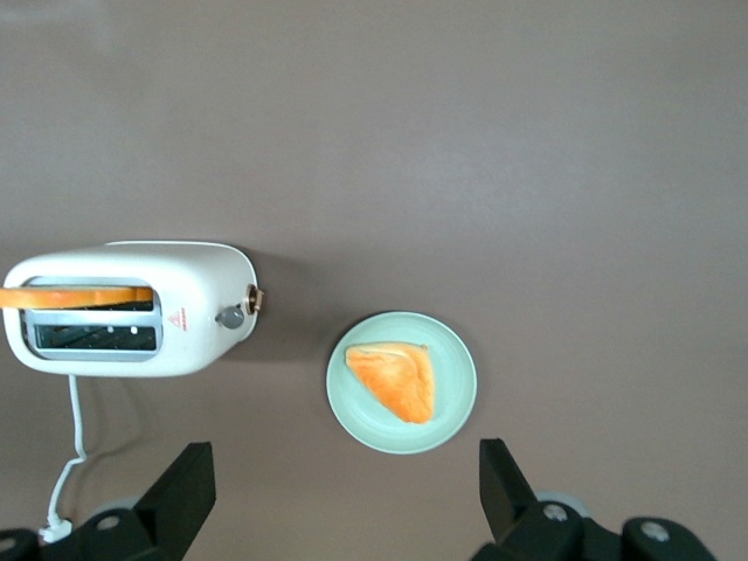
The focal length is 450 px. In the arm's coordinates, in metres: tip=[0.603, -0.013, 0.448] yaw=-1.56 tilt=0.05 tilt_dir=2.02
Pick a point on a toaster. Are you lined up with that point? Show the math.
Toaster: at (201, 310)
Going straight down, the gripper lands at: (389, 270)
Gap right in the picture ≈ -0.186 m
Gap up in the picture ≈ -0.019 m
Picture right, in the arm's axes = (cos(yaw), sin(yaw)) = (cos(-1.56), sin(-1.56)) = (0.011, -1.000)
Picture up, in the arm's axes = (-sin(yaw), cos(yaw)) = (1.000, 0.011)
Move = gap right × picture right + gap up × picture up = -0.186 × (0.011, -1.000) + (-0.019) × (1.000, 0.011) = (-0.021, 0.186) m
Target = tip + move = (0.603, -0.013) + (-0.021, 0.186) = (0.582, 0.173) m
Distance to move = √((-0.021)² + 0.186²) = 0.187 m
Lined up (within 0.02 m)? 0.187 ≥ 0.02, so no
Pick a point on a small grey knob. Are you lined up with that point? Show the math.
Small grey knob: at (229, 318)
Going straight down, the gripper lands at: (389, 270)
Gap right in the picture ≈ -0.162 m
Gap up in the picture ≈ -0.030 m
Picture right, in the arm's axes = (cos(yaw), sin(yaw)) = (cos(-1.56), sin(-1.56)) = (0.011, -1.000)
Picture up, in the arm's axes = (-sin(yaw), cos(yaw)) = (1.000, 0.011)
Move = gap right × picture right + gap up × picture up = -0.162 × (0.011, -1.000) + (-0.030) × (1.000, 0.011) = (-0.032, 0.162) m
Target = tip + move = (0.603, -0.013) + (-0.032, 0.162) = (0.571, 0.149) m
Distance to move = √((-0.032)² + 0.162²) = 0.165 m
Lined up (within 0.02 m)? 0.165 ≥ 0.02, so no
